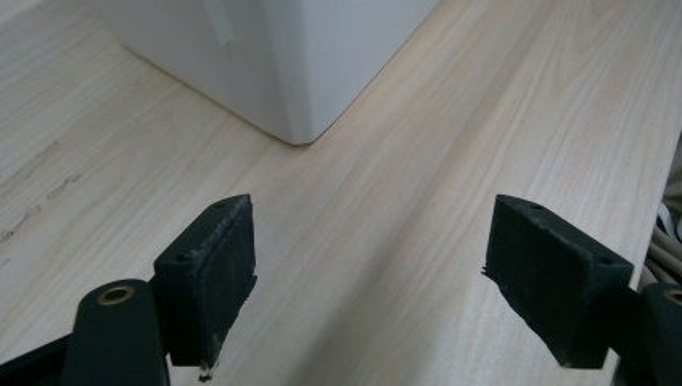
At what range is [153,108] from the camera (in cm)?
20.4

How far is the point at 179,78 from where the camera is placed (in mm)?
202

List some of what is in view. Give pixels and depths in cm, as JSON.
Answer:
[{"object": "white bin", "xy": [308, 66], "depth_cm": 13.7}]

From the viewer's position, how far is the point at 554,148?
197 mm

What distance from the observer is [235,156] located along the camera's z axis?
0.191m

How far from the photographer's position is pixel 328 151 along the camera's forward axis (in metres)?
0.193

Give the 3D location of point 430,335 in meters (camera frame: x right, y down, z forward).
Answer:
(0.039, 0.063, 0.154)

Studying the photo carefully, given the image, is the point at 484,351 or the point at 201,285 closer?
the point at 201,285

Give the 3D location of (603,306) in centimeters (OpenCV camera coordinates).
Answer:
(5.0, 2.2, 6.6)

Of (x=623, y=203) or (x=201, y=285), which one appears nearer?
(x=201, y=285)

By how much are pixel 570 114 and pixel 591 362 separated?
0.596ft

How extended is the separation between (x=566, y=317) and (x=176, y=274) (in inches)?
3.06

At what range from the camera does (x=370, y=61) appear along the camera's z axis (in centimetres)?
19.0

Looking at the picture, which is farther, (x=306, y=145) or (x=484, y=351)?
(x=306, y=145)

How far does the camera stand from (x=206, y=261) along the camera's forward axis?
0.071 metres

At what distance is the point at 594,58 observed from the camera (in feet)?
0.746

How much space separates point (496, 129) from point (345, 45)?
0.342ft

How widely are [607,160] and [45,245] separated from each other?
298 mm
